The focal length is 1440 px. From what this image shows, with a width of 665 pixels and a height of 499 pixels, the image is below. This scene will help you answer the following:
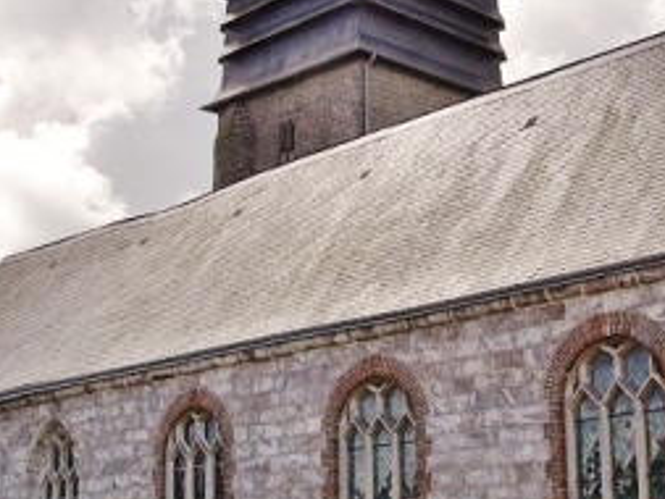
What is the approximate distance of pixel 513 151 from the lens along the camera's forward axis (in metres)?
22.0

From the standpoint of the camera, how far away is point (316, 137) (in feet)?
117

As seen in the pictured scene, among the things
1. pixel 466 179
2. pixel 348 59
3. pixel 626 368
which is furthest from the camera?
pixel 348 59

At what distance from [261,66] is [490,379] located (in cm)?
2113

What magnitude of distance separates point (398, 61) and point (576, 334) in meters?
19.0

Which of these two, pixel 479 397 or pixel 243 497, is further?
pixel 243 497

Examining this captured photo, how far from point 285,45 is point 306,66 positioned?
5.96 ft

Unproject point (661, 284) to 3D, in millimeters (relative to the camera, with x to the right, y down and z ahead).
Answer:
(3817, 417, 16527)

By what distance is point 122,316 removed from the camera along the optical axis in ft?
91.9

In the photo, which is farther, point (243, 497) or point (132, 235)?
point (132, 235)

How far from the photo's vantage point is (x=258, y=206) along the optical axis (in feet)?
92.4

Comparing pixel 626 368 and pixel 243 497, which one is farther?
pixel 243 497

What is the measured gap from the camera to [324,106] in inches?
1403

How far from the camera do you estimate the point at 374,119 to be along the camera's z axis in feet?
114

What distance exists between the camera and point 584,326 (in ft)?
56.9

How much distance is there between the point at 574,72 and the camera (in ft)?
75.2

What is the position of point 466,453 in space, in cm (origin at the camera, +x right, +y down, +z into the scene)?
(173, 261, 1863)

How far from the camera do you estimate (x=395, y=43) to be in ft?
118

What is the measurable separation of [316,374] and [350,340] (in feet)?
3.25

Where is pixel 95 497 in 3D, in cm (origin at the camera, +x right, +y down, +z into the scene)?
(-400, 422, 2548)

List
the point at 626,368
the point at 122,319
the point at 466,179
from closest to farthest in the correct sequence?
the point at 626,368 < the point at 466,179 < the point at 122,319

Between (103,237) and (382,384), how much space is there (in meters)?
14.4

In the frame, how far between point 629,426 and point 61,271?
747 inches
